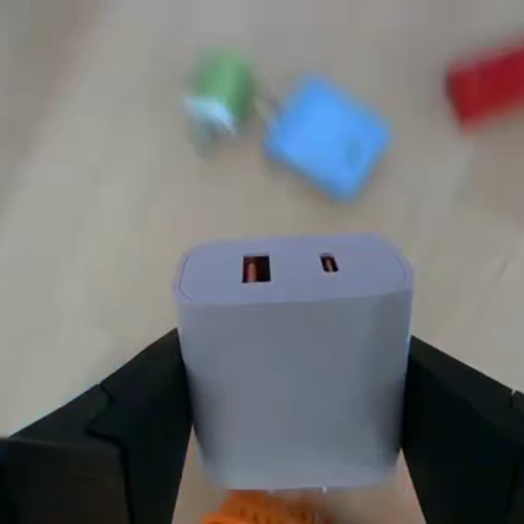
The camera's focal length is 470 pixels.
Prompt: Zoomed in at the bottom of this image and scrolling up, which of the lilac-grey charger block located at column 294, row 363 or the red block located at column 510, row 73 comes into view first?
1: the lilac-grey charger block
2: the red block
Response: 1

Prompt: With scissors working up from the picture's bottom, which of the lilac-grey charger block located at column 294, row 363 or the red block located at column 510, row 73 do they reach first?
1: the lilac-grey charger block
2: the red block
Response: 1

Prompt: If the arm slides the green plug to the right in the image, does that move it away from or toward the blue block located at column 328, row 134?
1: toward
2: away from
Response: 1

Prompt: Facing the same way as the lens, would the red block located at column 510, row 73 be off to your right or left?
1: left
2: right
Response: 2

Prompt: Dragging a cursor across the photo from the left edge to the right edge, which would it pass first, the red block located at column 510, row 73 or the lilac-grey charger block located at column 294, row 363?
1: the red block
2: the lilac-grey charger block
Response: 2

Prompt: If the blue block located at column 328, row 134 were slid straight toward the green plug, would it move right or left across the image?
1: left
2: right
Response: 1

